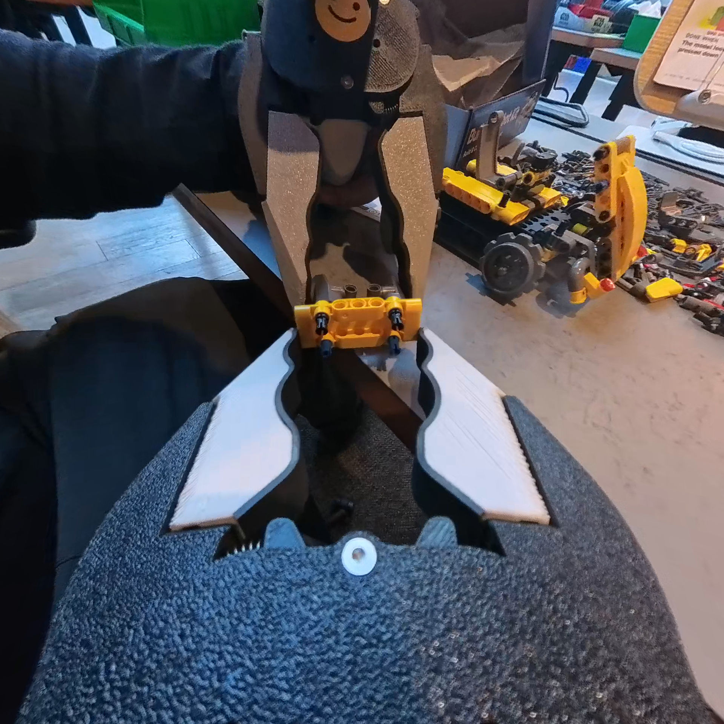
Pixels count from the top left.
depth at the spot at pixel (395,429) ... 16.1 cm
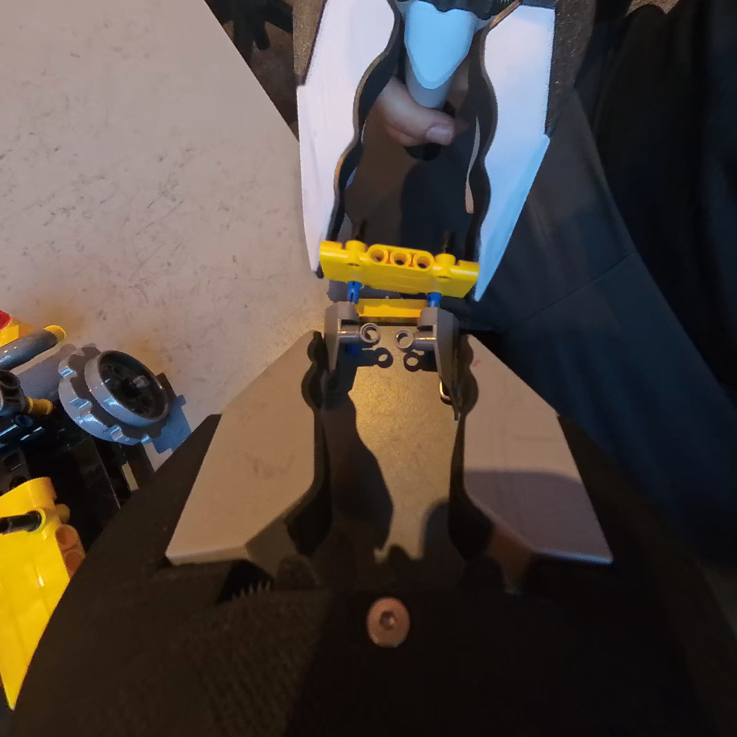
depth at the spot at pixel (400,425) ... 14.6 cm
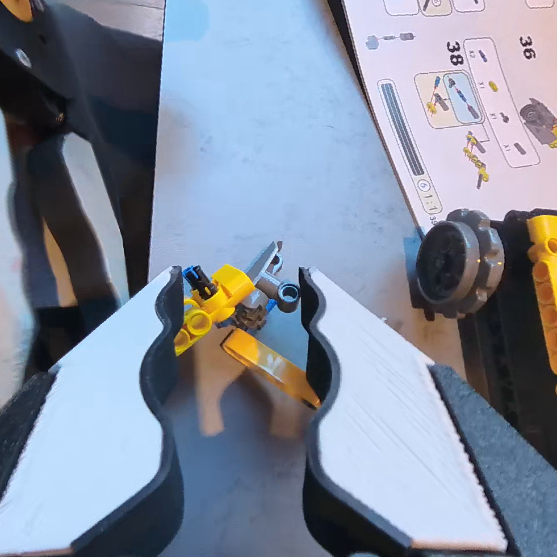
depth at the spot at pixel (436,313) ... 19.0 cm
